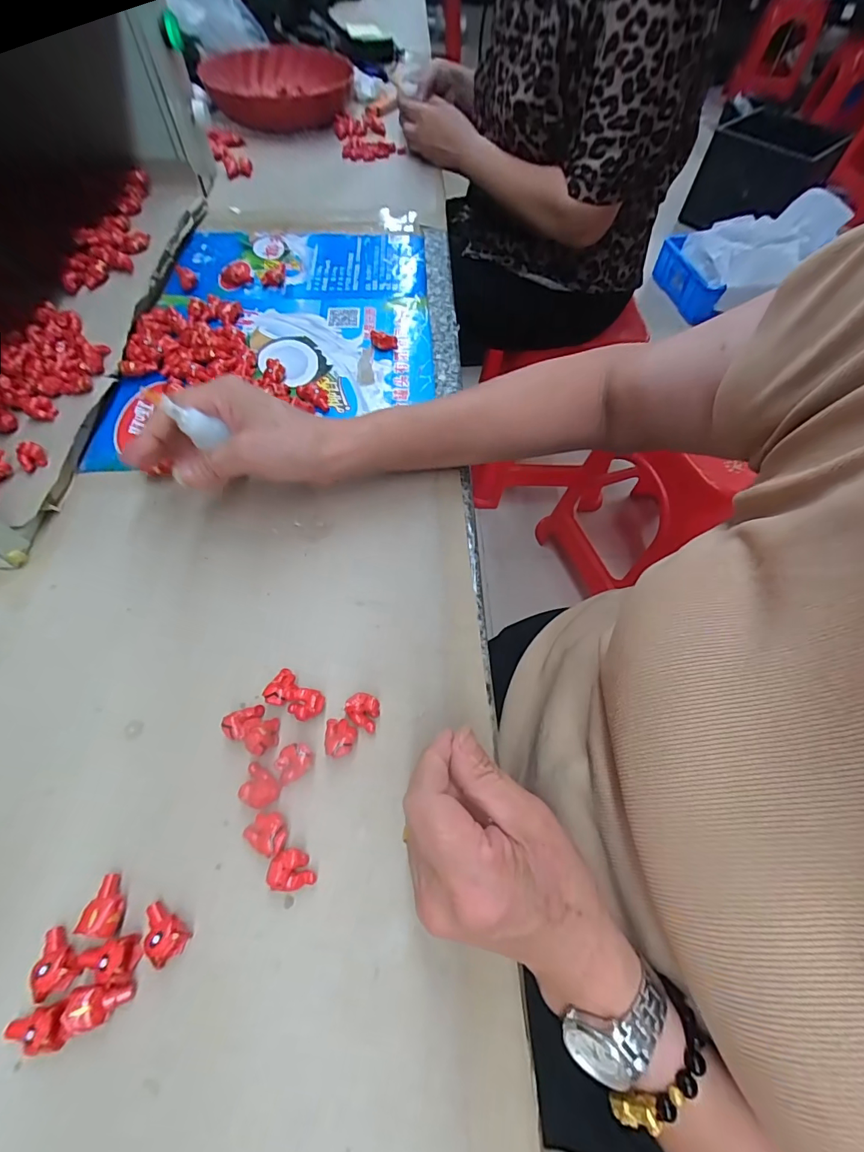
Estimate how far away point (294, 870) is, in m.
0.225
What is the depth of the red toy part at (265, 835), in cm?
23.9
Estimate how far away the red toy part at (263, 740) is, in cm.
25.9
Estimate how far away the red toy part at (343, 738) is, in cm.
26.3
